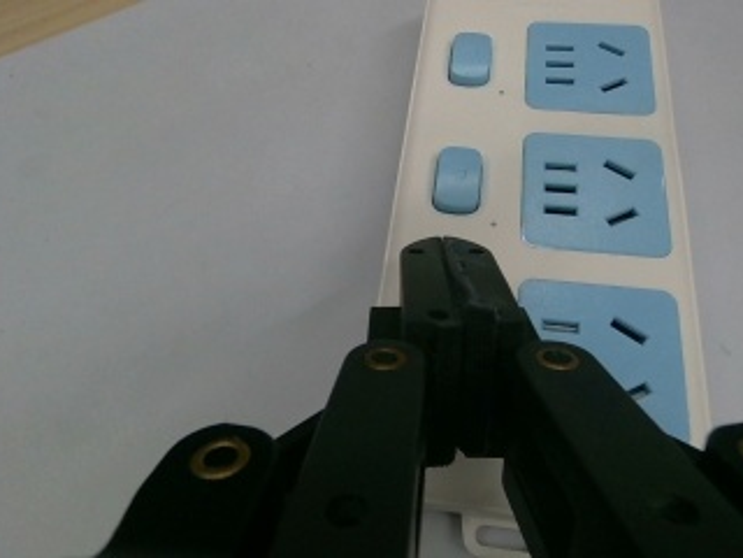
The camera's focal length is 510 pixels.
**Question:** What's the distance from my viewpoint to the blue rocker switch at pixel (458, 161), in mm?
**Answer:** Approximately 126 mm.

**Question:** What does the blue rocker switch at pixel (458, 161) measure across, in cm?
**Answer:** About 1.1 cm across.

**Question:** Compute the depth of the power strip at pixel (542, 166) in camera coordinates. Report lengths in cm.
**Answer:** That's 12.6 cm.

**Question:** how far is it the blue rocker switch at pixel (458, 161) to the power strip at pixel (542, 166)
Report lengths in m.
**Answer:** Estimated: 0.021 m.

